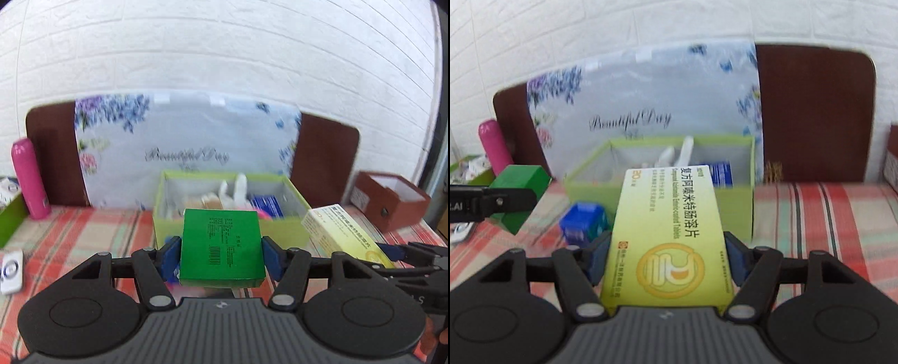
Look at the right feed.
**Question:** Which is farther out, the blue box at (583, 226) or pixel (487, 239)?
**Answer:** pixel (487, 239)

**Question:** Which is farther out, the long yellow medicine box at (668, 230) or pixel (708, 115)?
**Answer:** pixel (708, 115)

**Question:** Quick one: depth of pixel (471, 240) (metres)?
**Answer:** 0.403m

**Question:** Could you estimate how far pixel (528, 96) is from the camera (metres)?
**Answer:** 0.503m

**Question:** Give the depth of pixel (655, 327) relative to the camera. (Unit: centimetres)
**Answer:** 5.2cm

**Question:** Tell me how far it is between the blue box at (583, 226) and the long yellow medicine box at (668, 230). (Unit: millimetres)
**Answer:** 241mm

